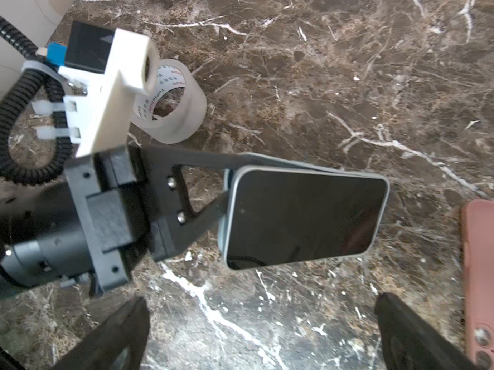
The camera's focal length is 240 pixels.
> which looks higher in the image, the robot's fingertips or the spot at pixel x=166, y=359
The robot's fingertips are higher in the image.
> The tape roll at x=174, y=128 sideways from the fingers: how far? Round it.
My estimate is 12 cm left.
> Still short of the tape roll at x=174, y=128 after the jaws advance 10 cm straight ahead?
Yes
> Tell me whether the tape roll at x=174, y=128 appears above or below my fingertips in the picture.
The tape roll at x=174, y=128 appears above the fingertips in the picture.
